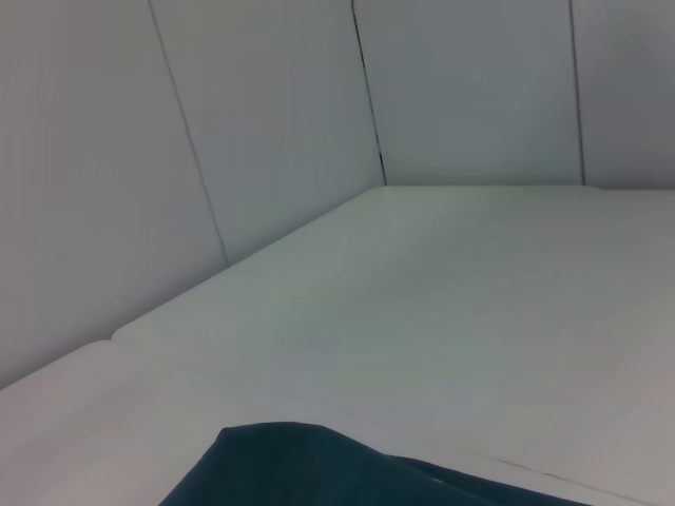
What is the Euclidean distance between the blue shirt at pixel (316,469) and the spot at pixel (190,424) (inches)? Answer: approx 6.3 inches
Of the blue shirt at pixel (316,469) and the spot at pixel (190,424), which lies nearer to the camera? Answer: It looks like the blue shirt at pixel (316,469) is nearer.
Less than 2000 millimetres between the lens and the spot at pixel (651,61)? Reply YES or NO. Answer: YES.
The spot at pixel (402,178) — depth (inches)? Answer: About 46.8 inches from the camera.
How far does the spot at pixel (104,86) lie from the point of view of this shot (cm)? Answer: It's roughly 79.9 centimetres from the lens.
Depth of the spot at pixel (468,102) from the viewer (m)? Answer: 1.028 metres or so.
